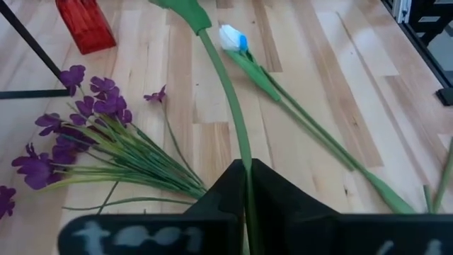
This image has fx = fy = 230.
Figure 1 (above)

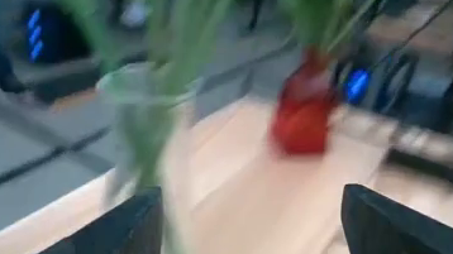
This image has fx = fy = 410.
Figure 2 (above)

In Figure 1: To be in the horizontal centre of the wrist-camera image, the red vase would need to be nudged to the right.
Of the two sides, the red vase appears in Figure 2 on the right.
